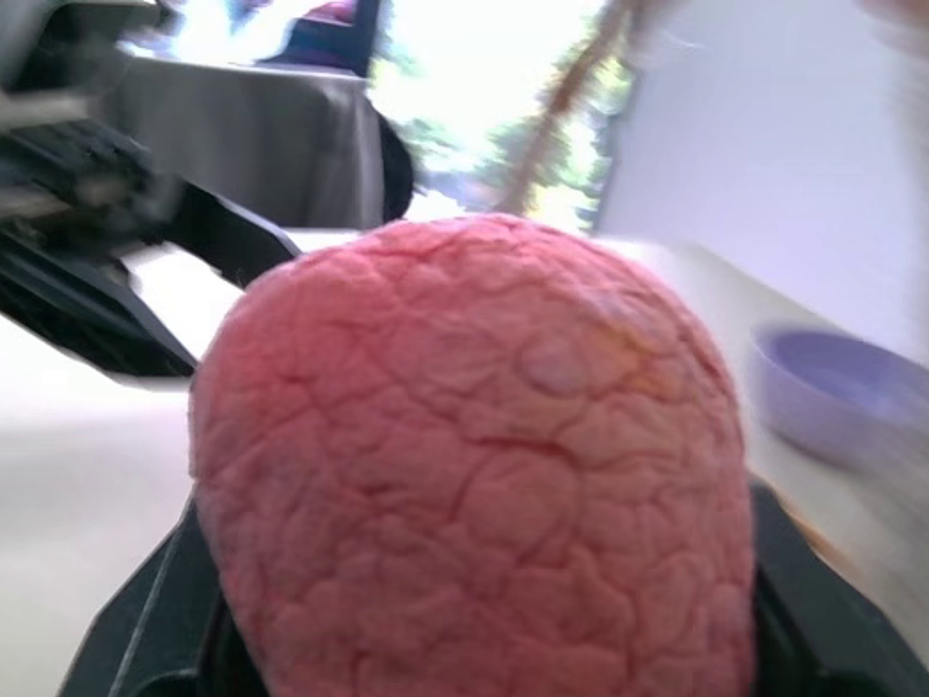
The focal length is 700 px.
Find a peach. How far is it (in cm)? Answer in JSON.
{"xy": [480, 536], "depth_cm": 5.4}
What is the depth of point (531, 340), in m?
0.057
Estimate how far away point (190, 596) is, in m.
0.063
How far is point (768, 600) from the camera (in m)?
0.063
